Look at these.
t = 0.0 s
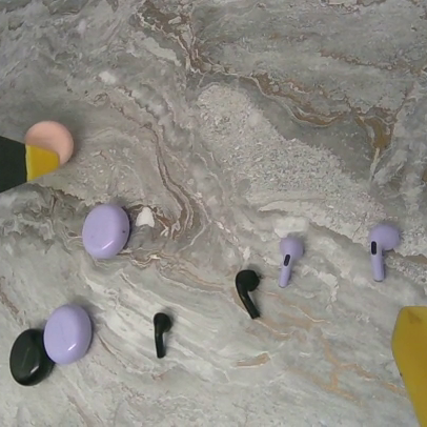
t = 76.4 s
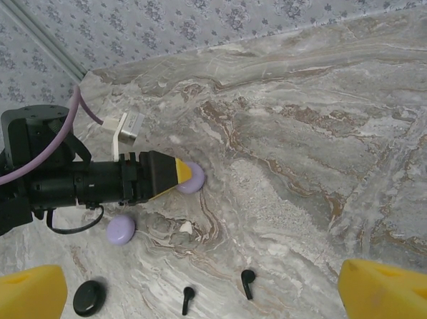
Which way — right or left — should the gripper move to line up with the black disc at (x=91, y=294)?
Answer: left
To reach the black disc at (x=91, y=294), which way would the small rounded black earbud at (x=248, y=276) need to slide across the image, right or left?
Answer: left
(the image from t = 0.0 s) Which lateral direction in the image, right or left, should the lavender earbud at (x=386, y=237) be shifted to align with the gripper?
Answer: left
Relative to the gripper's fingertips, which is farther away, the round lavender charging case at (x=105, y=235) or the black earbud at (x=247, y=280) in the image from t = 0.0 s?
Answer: round lavender charging case
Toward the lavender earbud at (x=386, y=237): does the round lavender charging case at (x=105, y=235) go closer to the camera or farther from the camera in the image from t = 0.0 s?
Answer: closer
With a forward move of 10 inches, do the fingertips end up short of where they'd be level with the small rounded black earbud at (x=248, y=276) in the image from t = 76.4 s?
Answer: no
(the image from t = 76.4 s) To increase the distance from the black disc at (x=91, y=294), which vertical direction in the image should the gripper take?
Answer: up
